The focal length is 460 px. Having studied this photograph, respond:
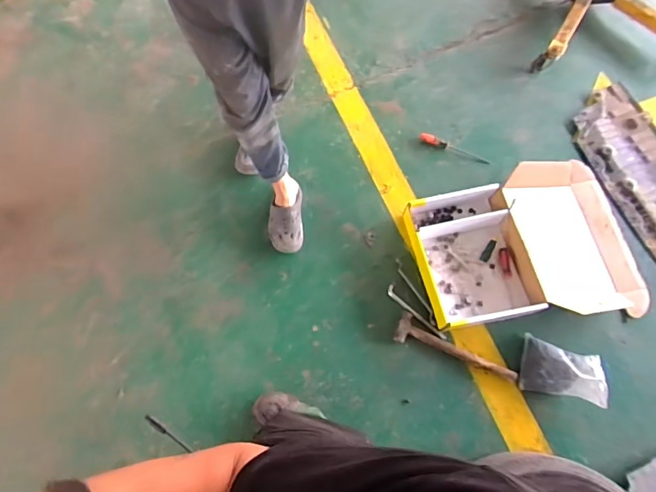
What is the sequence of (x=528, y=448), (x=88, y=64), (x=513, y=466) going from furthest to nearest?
(x=88, y=64) > (x=528, y=448) > (x=513, y=466)

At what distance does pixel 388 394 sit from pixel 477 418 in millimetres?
293

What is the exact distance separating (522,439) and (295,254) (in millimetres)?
907

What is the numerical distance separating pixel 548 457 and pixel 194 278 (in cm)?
119.5

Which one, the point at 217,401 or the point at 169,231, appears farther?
the point at 169,231

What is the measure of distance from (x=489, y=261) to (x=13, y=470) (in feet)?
5.528

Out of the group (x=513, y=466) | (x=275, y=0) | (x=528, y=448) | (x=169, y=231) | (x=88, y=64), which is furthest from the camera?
(x=88, y=64)

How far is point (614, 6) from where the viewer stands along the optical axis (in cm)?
201.0

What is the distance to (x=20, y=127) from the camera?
5.644 ft

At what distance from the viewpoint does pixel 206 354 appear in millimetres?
1441

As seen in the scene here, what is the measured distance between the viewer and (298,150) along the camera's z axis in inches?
68.39

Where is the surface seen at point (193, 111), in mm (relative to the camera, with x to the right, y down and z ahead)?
(-533, -532, 1788)

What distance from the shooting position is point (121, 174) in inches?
67.24

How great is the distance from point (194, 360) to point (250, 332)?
20.1cm

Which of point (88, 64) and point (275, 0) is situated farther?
point (88, 64)

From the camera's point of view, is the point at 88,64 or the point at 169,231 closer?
the point at 169,231

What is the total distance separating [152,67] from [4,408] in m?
1.364

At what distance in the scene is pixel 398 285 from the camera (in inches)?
63.66

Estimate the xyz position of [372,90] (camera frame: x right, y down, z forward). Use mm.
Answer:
(172, -613, 1850)

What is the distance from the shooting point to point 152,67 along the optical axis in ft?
6.044

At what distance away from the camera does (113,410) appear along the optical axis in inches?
54.95

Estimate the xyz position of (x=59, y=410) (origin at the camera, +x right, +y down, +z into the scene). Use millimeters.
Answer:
(-853, 524, 1404)

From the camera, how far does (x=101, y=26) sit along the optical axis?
1.888 meters
